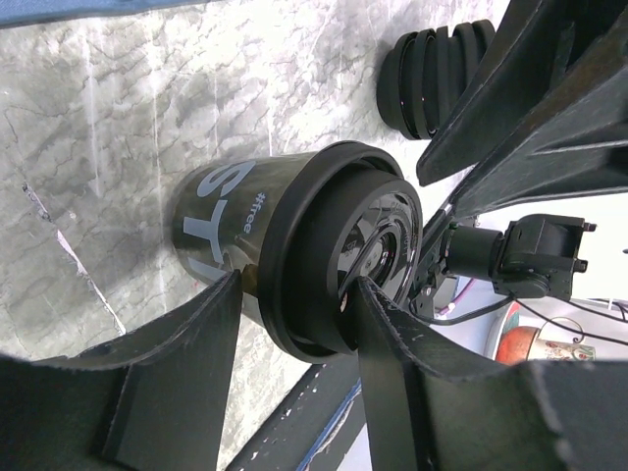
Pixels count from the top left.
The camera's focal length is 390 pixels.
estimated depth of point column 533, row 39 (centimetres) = 15.4
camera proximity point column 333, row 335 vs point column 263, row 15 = point column 333, row 335
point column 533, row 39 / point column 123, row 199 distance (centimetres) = 18.9
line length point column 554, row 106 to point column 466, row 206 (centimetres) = 4.6
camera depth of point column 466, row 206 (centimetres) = 15.5
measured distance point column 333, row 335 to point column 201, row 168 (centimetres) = 12.4
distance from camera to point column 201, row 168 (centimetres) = 20.6
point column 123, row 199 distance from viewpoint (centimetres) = 17.7
